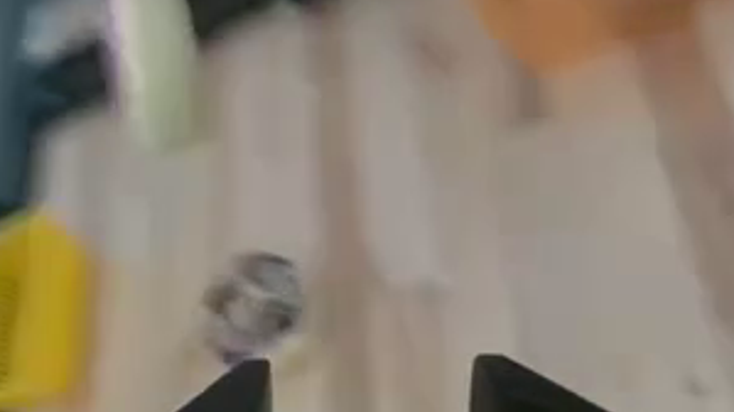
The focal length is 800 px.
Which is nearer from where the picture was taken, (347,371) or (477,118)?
(347,371)

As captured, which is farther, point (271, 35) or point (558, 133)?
point (271, 35)

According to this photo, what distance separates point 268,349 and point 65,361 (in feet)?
0.699

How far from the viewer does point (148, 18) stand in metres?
0.264

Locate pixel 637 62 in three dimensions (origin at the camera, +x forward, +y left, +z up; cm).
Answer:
(47.7, -15.5, 8.2)

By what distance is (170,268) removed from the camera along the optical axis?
1.984ft

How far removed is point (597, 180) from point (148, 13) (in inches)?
11.06

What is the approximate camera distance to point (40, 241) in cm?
61.4

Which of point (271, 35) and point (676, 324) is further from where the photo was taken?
point (271, 35)

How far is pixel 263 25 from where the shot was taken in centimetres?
68.4

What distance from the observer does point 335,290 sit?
514 millimetres

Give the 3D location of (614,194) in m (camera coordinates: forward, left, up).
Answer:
(0.445, -0.134, 0.005)

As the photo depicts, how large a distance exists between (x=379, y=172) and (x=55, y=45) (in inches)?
18.84

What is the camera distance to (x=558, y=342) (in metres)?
0.422

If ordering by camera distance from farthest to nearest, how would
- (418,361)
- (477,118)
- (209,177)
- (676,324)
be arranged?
(209,177), (477,118), (418,361), (676,324)

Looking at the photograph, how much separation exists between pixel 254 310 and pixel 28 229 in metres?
0.257

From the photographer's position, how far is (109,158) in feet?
2.358

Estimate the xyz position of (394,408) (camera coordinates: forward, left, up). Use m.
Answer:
(0.453, -0.015, -0.116)

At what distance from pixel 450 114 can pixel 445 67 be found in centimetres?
4.1

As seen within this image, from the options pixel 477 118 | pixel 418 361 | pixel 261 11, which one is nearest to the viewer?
pixel 418 361

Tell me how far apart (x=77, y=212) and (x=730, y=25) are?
53.5cm

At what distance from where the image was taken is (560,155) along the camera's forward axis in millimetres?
474

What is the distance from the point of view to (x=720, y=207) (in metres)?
0.414
